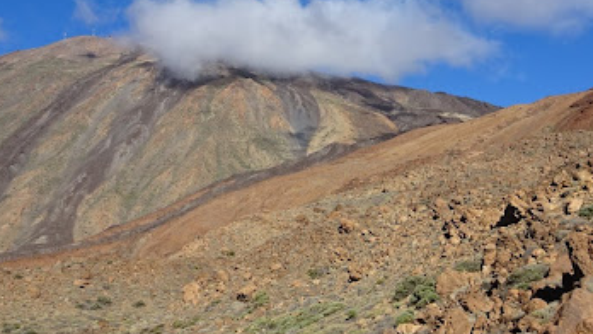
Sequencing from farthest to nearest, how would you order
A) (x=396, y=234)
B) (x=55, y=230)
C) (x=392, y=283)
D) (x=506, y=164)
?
(x=55, y=230) → (x=506, y=164) → (x=396, y=234) → (x=392, y=283)

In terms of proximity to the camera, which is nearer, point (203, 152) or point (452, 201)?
point (452, 201)

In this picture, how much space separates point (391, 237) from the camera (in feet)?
61.8

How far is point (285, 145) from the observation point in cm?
7930

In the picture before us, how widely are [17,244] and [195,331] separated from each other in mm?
50993

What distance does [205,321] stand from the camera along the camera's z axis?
60.2 ft

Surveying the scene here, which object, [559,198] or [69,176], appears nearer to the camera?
[559,198]

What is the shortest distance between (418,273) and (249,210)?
1042 inches

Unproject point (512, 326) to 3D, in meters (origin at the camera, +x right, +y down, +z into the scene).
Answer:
(2.91, 2.15, 8.20)

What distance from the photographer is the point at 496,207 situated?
54.3 ft

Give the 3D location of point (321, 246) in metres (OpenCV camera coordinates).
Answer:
(0.91, 2.80, 21.96)

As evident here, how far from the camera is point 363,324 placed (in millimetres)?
12044

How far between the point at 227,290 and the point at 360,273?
21.6ft

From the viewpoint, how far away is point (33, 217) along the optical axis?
221 ft

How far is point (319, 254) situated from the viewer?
2104 cm

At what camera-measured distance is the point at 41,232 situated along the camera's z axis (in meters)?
63.8

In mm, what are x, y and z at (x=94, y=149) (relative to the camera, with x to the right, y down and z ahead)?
(-25098, -2281, 79561)

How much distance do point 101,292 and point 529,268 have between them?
1742cm

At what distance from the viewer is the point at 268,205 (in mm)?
38974

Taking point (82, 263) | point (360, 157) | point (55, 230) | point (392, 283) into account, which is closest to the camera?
point (392, 283)

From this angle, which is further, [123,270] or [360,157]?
[360,157]

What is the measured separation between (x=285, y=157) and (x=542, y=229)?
6432 cm

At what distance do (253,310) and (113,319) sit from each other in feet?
17.4
